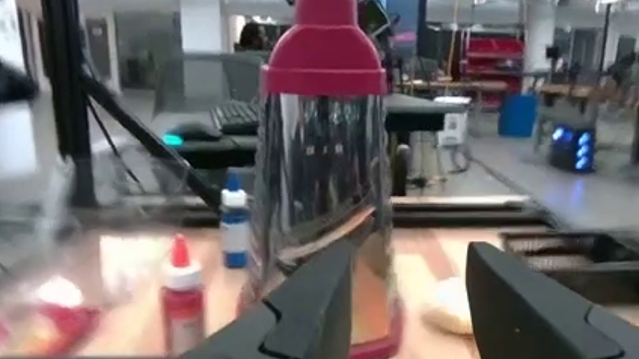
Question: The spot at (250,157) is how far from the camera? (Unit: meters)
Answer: 1.159 m.

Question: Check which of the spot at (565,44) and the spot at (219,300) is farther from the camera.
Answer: The spot at (565,44).

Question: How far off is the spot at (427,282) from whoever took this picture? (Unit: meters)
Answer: 0.589 m.

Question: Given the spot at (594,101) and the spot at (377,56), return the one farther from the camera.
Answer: The spot at (594,101).

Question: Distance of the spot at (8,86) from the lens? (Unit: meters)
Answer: 0.887 m.

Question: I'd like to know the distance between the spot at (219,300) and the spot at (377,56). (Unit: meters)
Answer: 0.355 m.

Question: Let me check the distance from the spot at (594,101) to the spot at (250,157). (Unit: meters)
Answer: 4.757 m.

